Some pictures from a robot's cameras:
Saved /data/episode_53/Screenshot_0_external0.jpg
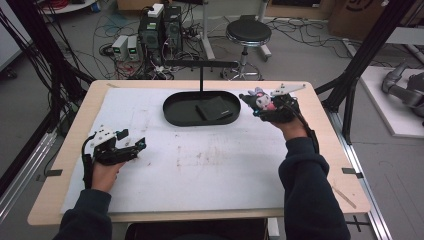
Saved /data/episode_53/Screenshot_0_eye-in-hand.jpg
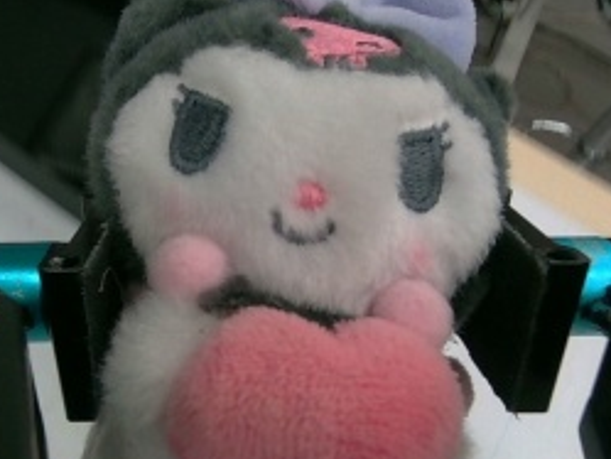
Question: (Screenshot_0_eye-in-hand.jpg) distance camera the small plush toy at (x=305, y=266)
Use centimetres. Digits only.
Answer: 7.6

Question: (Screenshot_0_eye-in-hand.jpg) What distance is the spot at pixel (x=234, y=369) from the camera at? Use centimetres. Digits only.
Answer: 6.1

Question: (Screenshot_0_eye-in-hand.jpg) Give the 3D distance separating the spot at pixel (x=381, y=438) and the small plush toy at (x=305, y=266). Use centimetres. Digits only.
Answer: 2.6

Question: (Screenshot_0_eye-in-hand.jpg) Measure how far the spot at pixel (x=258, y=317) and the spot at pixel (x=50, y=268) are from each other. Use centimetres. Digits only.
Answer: 3.4

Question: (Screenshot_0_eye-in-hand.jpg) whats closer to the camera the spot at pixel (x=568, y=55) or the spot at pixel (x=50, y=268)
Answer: spot at pixel (x=50, y=268)

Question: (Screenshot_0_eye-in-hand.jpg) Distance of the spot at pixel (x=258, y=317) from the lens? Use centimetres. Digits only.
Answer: 6.7

